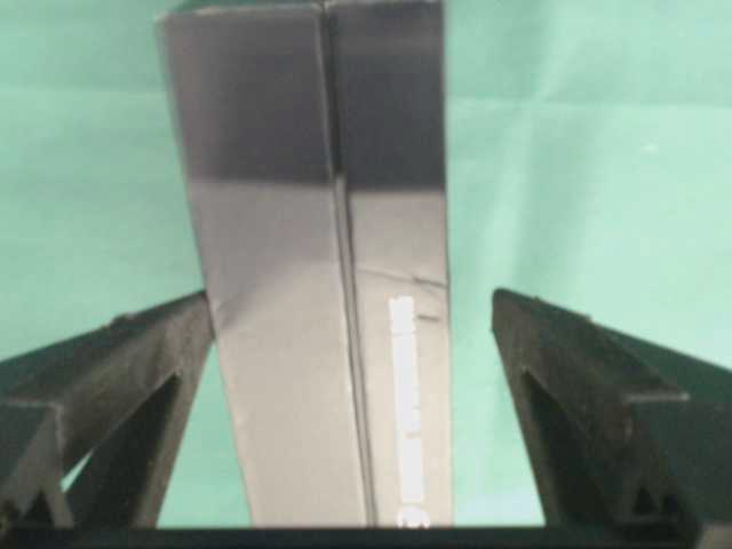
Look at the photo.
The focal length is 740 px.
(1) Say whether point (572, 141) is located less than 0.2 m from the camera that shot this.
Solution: No
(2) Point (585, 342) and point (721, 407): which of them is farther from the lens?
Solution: Point (585, 342)
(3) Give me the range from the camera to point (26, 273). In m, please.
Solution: Approx. 0.264 m
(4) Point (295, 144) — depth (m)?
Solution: Approx. 0.143 m
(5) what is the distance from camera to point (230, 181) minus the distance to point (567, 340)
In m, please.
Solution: Approx. 0.029 m
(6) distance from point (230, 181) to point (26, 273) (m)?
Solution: Approx. 0.150 m
